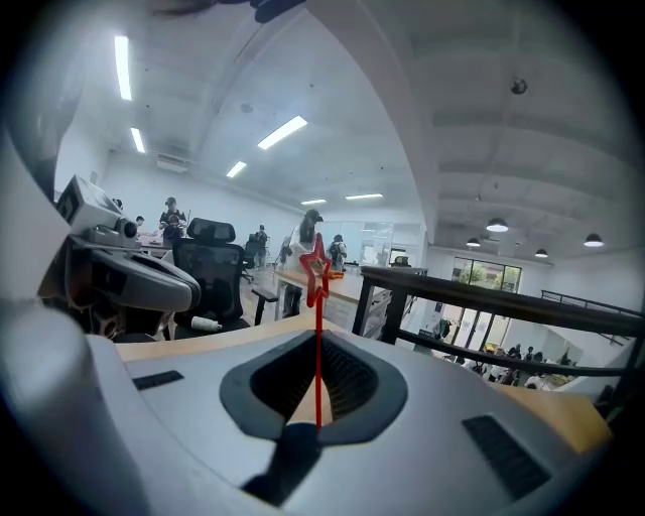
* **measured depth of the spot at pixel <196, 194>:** 3.8 m
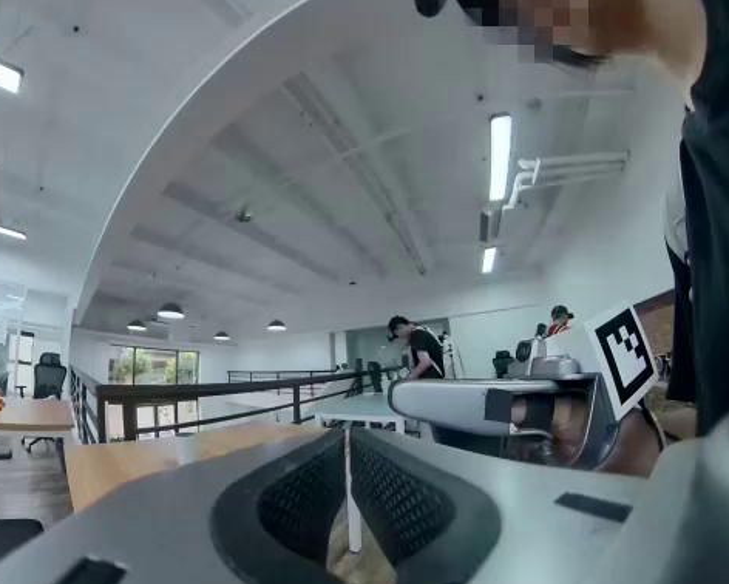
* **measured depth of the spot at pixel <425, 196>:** 3.4 m
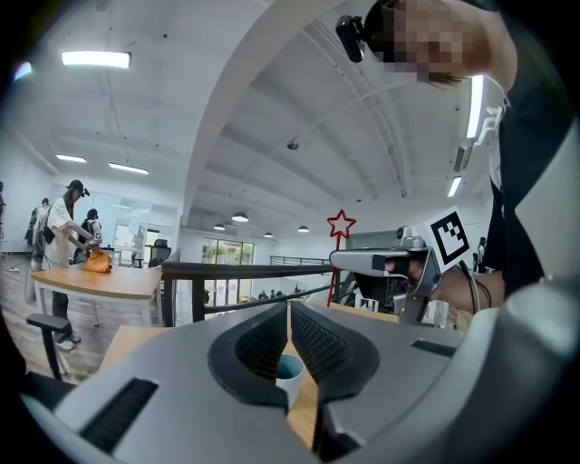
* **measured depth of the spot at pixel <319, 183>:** 4.5 m
